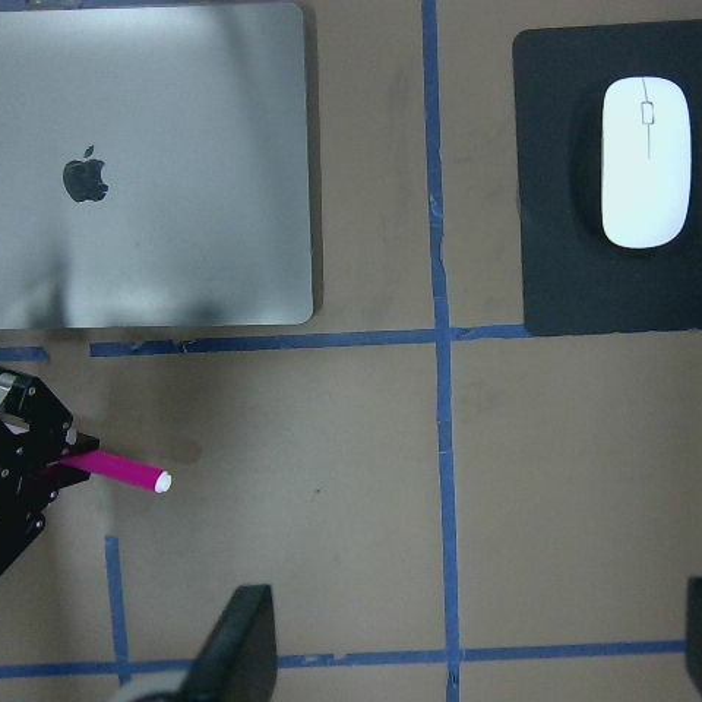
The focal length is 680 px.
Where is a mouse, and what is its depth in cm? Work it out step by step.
Location: (645, 108)
Edges: (646, 76), (646, 247)
Size in the image = 247 − 76 = 171 px
Real size ≈ 11.2 cm
Depth = focal length × real size / size in the image = 680 × 11.2 / 171 = 44.5 cm
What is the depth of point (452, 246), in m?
0.474
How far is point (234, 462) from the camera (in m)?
0.490
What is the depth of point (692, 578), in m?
0.499
